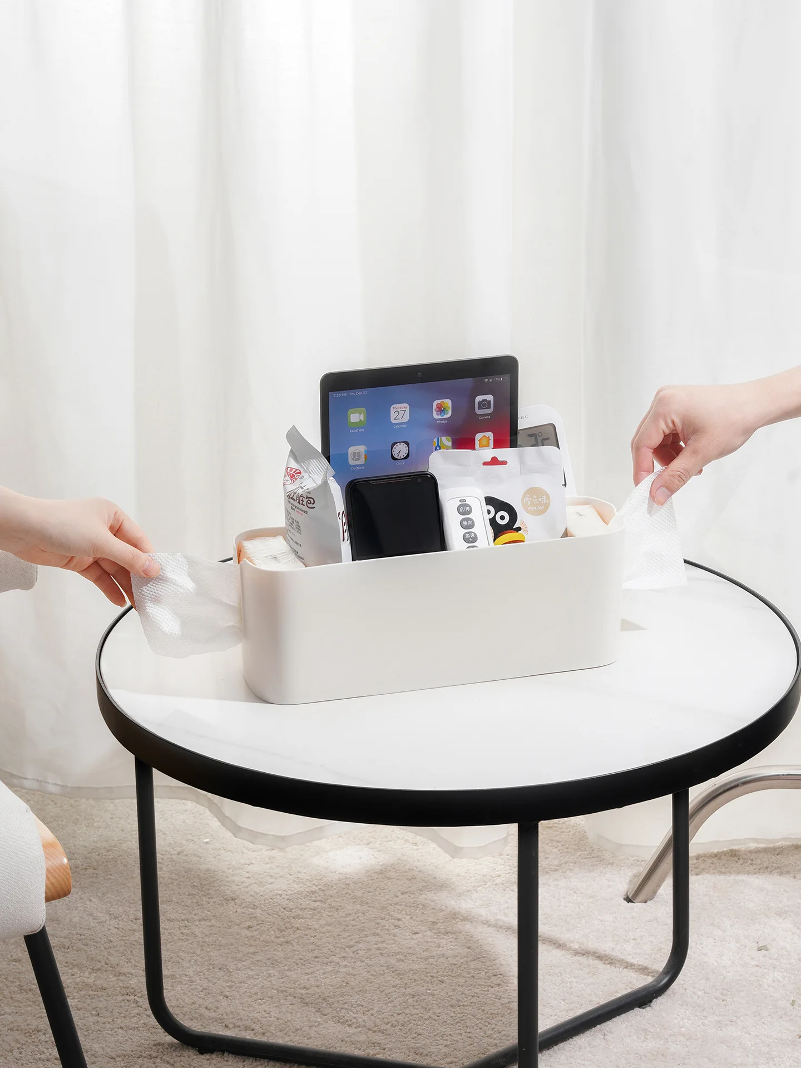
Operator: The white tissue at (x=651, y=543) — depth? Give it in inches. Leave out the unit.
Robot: 52.6
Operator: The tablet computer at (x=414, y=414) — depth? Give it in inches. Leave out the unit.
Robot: 51.5
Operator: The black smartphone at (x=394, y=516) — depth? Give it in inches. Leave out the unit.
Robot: 48.0
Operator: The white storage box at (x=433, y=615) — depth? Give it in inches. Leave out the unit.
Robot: 48.0
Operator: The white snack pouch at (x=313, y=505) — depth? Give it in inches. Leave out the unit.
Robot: 47.6
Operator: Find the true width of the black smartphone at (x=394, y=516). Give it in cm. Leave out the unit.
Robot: 7.1
